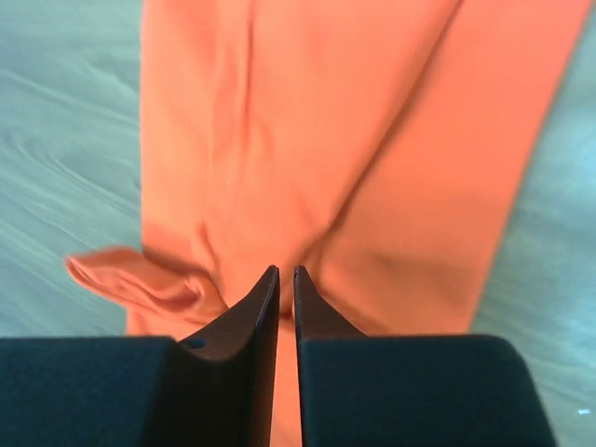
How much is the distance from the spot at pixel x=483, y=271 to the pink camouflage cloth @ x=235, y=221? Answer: no pink camouflage cloth visible
